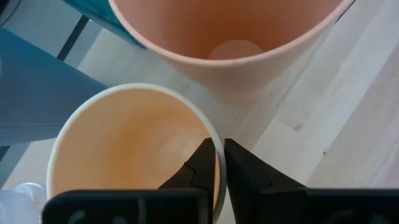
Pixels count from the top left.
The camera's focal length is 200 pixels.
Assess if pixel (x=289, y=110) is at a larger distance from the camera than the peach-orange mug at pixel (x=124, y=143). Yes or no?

Yes

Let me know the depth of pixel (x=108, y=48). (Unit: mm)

Approximately 207 millimetres

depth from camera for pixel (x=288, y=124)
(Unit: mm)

Approximately 303 millimetres

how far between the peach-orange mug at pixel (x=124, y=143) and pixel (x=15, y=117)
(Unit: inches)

Approximately 2.5 inches

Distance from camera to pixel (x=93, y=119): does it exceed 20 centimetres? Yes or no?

No

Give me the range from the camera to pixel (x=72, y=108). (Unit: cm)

Approximately 15.3 centimetres

